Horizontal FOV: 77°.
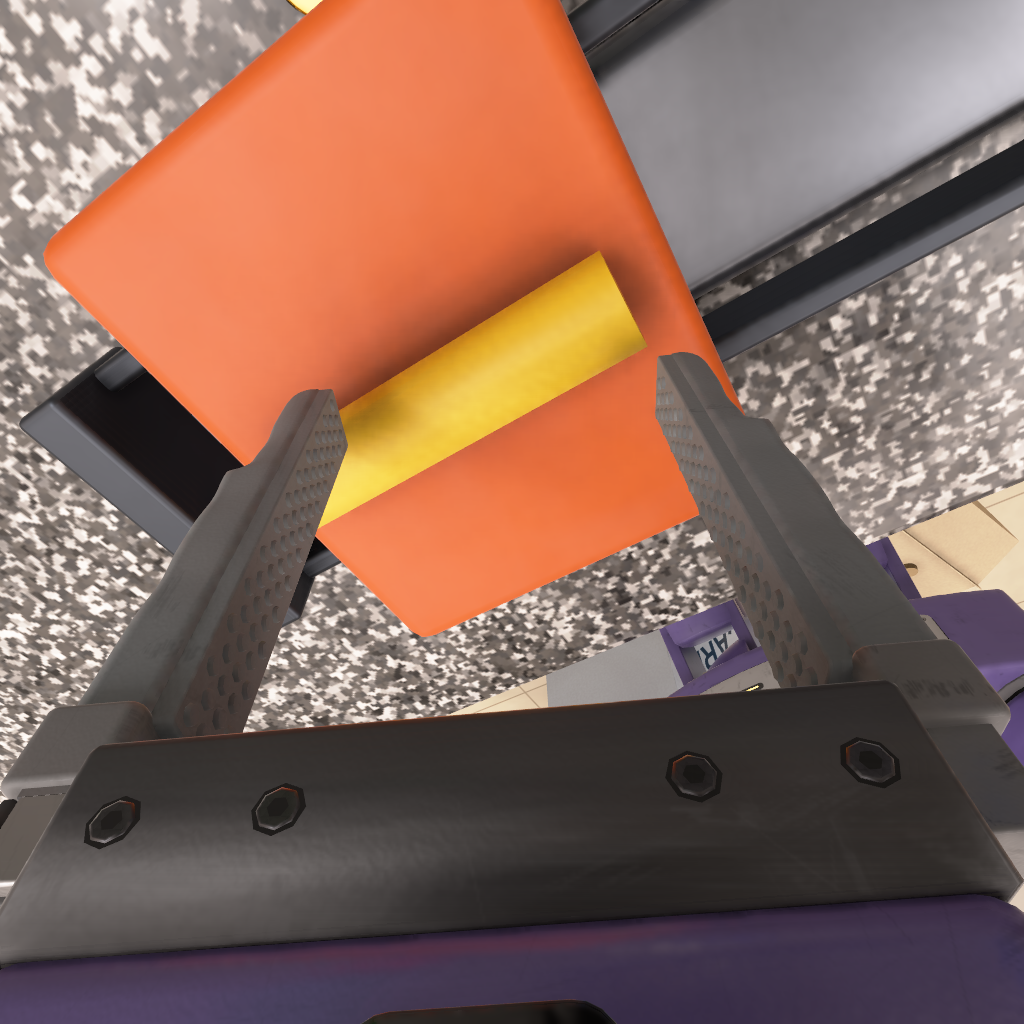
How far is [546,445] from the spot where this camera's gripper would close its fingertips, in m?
0.044

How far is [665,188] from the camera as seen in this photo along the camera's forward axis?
219mm

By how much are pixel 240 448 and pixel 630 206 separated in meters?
0.137

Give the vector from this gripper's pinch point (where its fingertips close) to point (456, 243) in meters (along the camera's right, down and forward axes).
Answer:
(-0.011, -0.043, 0.005)

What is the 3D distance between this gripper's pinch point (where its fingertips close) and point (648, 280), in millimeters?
55

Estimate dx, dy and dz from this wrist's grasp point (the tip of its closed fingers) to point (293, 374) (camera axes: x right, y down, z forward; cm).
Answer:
(-6.1, -1.3, 2.6)

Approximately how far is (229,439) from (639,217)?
139 mm

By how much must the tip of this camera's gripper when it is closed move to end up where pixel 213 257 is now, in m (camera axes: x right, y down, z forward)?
(-0.076, -0.039, 0.006)

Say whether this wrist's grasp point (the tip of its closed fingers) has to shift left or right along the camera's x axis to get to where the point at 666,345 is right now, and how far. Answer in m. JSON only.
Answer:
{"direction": "right", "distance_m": 0.049}

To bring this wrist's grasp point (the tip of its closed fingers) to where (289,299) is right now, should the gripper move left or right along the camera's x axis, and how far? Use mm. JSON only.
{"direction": "left", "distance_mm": 58}

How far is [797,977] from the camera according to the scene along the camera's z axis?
43 millimetres

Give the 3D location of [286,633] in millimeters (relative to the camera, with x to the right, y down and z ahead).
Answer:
(-128, 69, 367)

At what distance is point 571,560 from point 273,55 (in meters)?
0.168

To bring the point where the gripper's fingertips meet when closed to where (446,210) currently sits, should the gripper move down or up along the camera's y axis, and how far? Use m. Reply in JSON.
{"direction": "up", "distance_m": 0.049}

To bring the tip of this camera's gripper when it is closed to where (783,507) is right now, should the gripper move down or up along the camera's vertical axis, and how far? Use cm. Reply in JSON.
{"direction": "down", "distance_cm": 2.8}

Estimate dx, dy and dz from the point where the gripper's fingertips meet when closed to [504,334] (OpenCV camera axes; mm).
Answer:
(2, -17, -2)

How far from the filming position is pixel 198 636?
0.093 m

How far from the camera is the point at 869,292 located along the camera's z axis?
257 mm

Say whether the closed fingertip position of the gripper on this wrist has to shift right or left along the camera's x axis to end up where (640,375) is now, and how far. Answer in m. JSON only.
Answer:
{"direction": "right", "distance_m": 0.042}

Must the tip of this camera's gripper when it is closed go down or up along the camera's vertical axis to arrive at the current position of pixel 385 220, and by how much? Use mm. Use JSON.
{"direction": "up", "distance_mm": 47}
